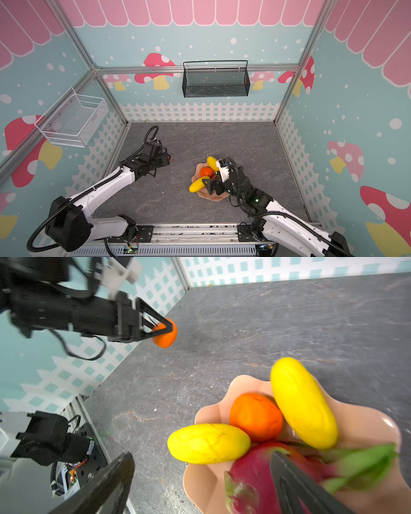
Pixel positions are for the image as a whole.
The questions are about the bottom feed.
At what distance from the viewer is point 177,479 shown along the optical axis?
0.28m

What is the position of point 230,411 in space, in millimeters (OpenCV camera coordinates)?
(48, 50, 241)

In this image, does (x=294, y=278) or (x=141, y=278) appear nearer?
(x=294, y=278)

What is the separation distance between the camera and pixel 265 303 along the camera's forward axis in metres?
0.46

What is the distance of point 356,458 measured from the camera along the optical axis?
15.5 cm

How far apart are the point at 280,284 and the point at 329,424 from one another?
470mm

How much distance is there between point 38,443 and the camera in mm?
297

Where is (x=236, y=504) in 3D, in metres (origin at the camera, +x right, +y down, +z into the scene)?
(0.039, 0.130, 0.161)

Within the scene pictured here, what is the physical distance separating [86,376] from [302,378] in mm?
762

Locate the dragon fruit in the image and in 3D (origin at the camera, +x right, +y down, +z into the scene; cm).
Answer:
(251, 470), at (5.6, 9.8, 16.4)

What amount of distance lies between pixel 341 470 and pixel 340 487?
0.052 feet

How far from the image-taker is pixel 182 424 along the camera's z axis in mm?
338

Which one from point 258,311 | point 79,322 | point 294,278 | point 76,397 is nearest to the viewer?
point 79,322

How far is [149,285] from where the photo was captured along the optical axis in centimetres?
68.7

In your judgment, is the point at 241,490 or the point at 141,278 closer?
the point at 241,490

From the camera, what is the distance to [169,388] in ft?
1.38

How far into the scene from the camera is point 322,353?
300 mm

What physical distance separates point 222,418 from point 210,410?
0.03 meters
